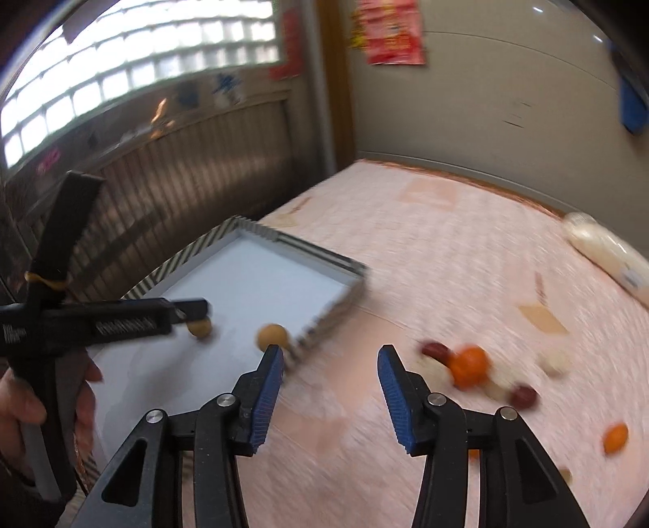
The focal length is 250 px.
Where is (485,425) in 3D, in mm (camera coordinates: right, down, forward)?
(52, 45, 60)

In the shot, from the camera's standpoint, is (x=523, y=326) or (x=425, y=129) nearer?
(x=523, y=326)

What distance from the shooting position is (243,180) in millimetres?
490

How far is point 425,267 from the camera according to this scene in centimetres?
26.9

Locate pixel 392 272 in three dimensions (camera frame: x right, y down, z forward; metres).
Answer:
(0.073, -0.017, 0.270)

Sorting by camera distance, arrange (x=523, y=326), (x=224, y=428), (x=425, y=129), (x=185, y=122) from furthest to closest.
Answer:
(x=425, y=129)
(x=185, y=122)
(x=523, y=326)
(x=224, y=428)

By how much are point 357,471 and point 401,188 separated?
44.6cm

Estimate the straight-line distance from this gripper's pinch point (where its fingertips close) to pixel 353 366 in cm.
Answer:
7.3

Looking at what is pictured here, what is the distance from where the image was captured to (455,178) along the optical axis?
1.500 feet

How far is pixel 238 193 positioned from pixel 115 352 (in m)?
0.401

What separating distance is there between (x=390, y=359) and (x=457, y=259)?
0.227 metres

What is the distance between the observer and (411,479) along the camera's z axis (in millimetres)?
124

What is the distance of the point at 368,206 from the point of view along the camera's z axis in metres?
0.387

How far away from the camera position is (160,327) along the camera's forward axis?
0.397 ft

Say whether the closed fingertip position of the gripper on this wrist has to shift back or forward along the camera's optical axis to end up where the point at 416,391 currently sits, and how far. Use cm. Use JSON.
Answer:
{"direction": "back", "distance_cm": 5.0}

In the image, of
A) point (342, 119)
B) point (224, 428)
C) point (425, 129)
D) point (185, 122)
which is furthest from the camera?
point (342, 119)

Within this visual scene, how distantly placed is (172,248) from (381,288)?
388mm

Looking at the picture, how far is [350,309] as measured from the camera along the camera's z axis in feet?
0.742

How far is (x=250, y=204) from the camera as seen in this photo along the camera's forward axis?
20.92 inches

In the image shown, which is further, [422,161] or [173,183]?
[422,161]

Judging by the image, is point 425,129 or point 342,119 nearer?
point 425,129

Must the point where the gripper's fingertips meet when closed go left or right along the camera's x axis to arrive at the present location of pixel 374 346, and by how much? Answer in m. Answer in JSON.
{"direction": "right", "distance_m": 0.040}

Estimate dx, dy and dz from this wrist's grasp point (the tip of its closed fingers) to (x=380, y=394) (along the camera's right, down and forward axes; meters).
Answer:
(0.040, 0.044, 0.045)

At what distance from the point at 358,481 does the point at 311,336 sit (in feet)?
0.373

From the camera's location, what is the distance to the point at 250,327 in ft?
0.766

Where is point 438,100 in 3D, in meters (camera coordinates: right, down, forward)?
(0.294, -0.487, 0.464)

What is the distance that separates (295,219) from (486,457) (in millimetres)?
378
